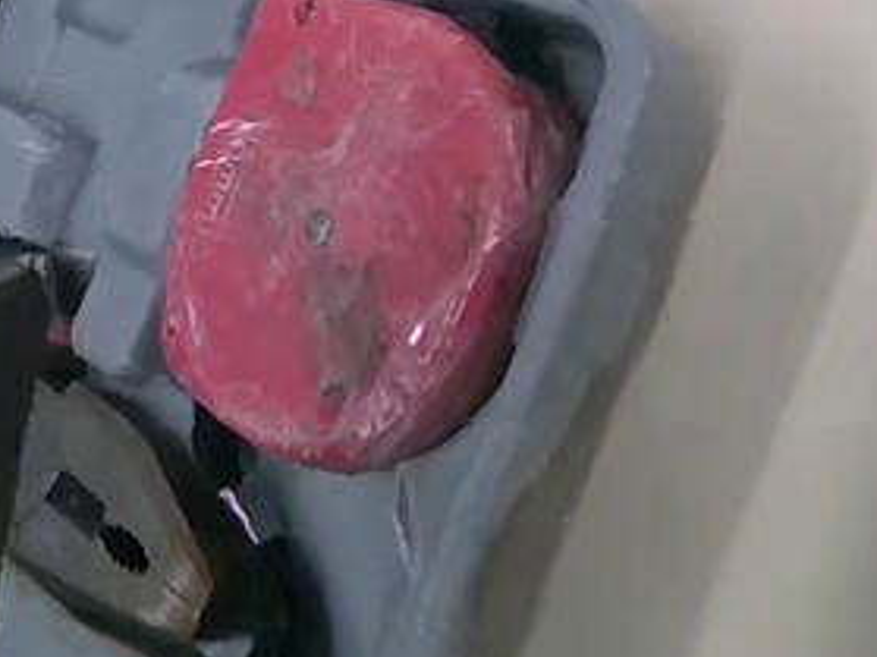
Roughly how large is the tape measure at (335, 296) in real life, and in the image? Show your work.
Actual span ≈ 5.5 cm
Edges: (279, 456), (434, 14)
Apparent span = √((434 - 279)² + (456 - 14)²) = 468 px
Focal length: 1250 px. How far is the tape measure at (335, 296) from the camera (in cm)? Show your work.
Distance from the camera = focal length · actual span / apparent span = 1250 · 5.5 / 468 = 14.7 cm
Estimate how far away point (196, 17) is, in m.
0.194
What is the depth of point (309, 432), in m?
0.145
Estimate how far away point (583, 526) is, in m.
0.146
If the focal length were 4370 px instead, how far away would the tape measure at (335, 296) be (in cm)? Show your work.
Distance from the camera = focal length · actual span / apparent span = 4370 · 5.5 / 468 = 51.4 cm
